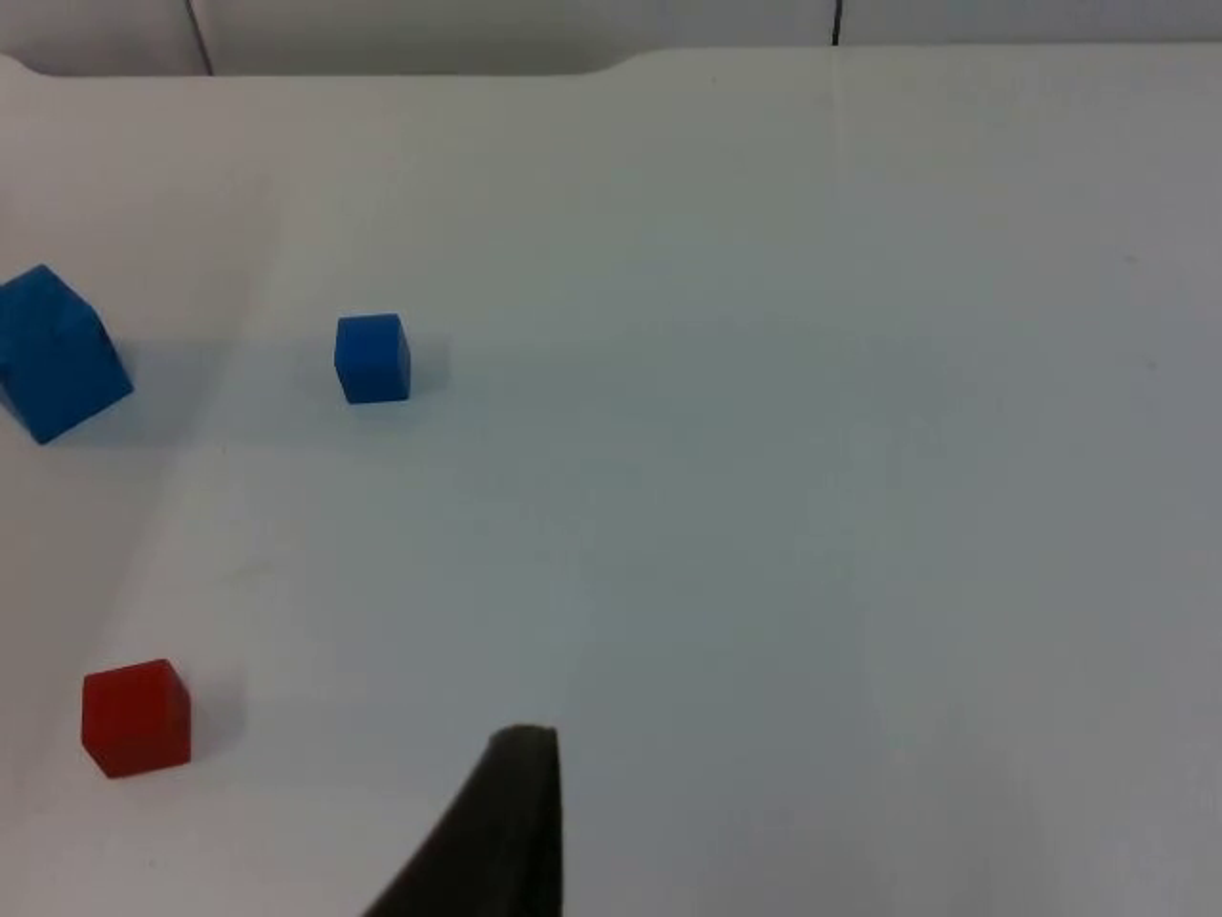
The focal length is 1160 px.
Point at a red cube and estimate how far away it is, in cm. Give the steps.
Position in the image: (134, 717)
Endpoints: (124, 666), (147, 773)
Apparent span = √((147 − 124)² + (773 − 666)²) = 109 px
Actual span ≈ 4.0 cm
Depth = focal length × actual span / apparent span = 1160 × 4.0 / 109 = 42.6 cm
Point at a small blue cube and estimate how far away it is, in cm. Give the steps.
Position in the image: (373, 356)
Endpoints: (370, 316), (375, 402)
Apparent span = √((375 − 370)² + (402 − 316)²) = 86 px
Actual span ≈ 4.0 cm
Depth = focal length × actual span / apparent span = 1160 × 4.0 / 86 = 54.0 cm
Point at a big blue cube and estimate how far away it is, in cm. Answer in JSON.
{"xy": [56, 356], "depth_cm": 51.5}
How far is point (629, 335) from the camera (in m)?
0.57
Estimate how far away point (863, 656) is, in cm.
45.1
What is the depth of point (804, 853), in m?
0.40
